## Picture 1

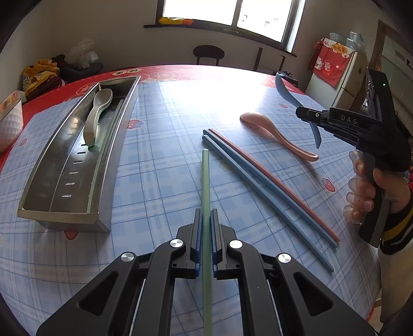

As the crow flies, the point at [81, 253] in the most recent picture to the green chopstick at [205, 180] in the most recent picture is 5.4 inches.
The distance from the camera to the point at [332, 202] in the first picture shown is 6.5 inches.
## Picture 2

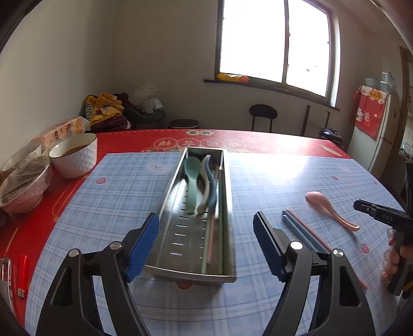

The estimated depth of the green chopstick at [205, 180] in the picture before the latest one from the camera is 6.0 inches.
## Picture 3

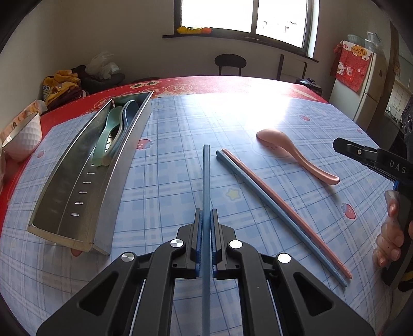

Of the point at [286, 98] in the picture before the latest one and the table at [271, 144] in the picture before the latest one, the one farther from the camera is the point at [286, 98] in the picture before the latest one.
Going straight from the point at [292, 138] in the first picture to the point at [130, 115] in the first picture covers 10.9 inches.
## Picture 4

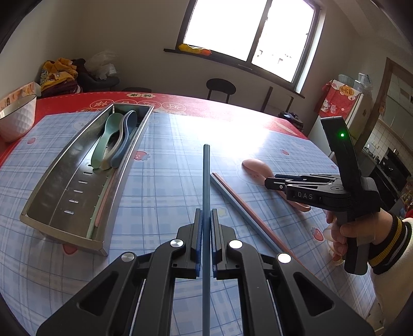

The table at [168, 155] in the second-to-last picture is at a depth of 7.9 inches.
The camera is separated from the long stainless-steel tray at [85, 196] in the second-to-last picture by 5.8 inches.
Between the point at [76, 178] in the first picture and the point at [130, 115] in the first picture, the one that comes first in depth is the point at [76, 178] in the first picture.
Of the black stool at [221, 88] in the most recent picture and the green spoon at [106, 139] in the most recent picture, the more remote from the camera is the black stool.
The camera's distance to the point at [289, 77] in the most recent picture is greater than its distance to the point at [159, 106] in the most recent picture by 40.3 inches.
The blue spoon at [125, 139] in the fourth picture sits 8.3 inches from the camera.
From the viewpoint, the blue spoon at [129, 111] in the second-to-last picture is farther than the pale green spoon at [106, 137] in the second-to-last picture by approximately 1.6 inches.
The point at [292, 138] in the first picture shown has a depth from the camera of 9.8 inches.
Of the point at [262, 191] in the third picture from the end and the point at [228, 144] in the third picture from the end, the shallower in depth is the point at [262, 191] in the third picture from the end.
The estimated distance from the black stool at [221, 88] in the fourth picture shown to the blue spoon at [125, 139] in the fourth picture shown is 45.6 inches.
